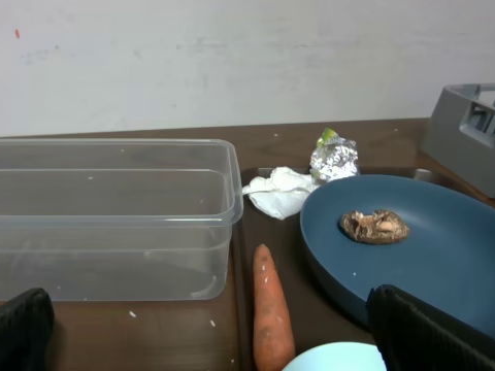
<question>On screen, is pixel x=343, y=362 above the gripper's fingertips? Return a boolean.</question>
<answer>False.</answer>
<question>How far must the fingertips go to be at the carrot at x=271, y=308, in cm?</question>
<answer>About 17 centimeters.</answer>
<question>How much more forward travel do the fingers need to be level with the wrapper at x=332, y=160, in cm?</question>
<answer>About 33 centimeters.</answer>
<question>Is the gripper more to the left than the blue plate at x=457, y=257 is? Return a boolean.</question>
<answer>True</answer>
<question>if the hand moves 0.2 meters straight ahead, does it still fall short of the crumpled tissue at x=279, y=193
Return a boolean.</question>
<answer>True</answer>
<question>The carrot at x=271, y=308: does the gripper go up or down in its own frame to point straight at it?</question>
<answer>Down.</answer>
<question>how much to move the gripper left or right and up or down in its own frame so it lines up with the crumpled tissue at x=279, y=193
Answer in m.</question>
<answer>0.08 meters right, then 0.11 meters down.</answer>
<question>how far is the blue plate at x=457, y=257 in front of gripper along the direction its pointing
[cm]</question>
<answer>About 19 centimeters.</answer>
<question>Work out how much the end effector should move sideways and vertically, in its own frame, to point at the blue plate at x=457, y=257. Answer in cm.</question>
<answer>24 centimeters right, then 13 centimeters down.</answer>
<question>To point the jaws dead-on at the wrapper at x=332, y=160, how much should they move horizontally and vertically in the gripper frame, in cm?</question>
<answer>16 centimeters right, then 9 centimeters down.</answer>
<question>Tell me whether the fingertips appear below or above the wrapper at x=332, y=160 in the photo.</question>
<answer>Below.</answer>
